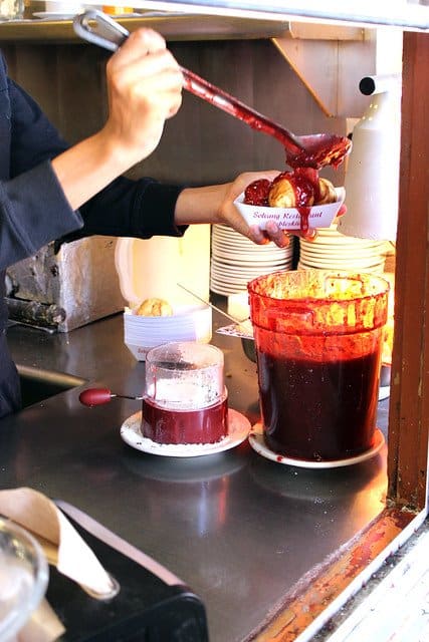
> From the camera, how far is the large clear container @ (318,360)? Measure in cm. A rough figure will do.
About 138 cm
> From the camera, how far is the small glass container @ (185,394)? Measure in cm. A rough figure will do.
About 144 cm
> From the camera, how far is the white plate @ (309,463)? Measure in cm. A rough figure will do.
About 141 cm
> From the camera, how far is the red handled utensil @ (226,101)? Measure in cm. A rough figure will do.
About 142 cm
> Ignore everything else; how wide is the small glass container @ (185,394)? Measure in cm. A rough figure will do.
About 9 cm
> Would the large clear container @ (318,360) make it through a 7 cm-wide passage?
No
